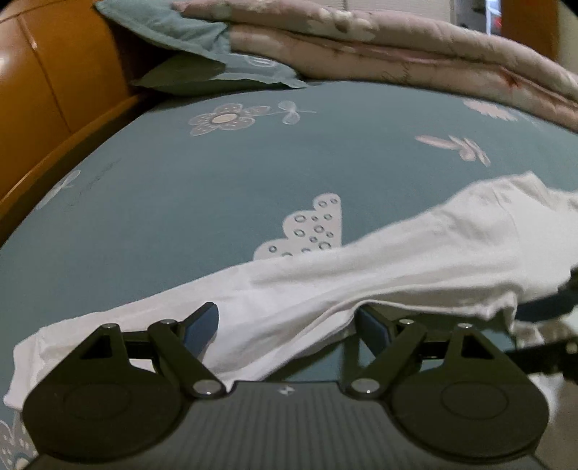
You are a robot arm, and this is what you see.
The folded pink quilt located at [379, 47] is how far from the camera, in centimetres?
50.3
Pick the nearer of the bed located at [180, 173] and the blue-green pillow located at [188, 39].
bed
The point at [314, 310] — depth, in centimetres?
15.0
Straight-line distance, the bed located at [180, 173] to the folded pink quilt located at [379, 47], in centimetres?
56.4
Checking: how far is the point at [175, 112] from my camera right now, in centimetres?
55.4
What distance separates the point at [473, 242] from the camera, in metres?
0.187
